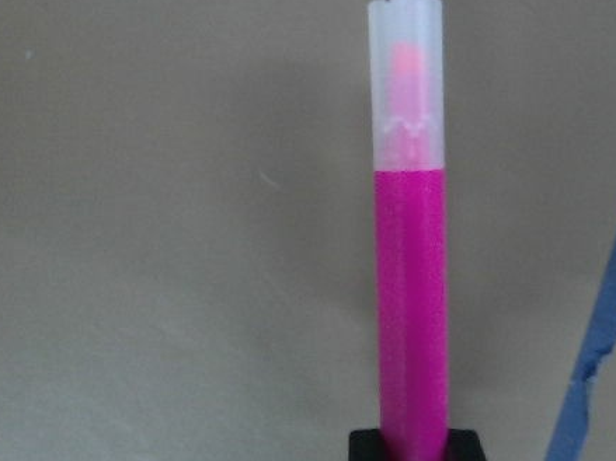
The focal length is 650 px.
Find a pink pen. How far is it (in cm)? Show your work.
Location: (404, 20)
Edge pixels: (378, 284), (445, 283)
Size in pixels = √((445 − 378)² + (284 − 283)²) = 67 px
True size ≈ 1.5 cm
Depth = focal length × true size ÷ size in pixels = 650 × 1.5 ÷ 67 = 14.6 cm
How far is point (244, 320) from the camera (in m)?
0.17
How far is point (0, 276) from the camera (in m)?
0.16
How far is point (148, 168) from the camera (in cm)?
16.3
